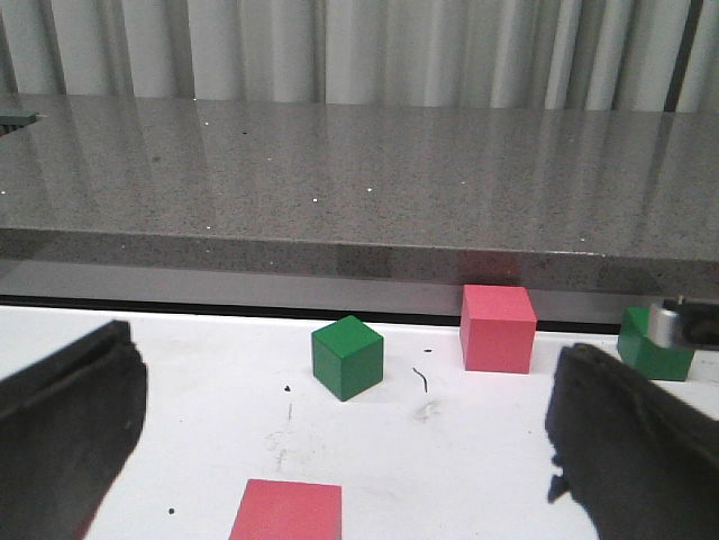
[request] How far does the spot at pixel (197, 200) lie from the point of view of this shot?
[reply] 65.3 cm
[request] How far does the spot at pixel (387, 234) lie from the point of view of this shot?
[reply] 57.5 cm
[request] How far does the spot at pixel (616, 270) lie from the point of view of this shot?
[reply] 54.3 cm
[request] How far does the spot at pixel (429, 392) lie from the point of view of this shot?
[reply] 50.0 cm
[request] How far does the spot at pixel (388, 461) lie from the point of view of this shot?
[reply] 42.9 cm
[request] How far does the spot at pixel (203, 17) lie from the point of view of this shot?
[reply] 108.8 cm
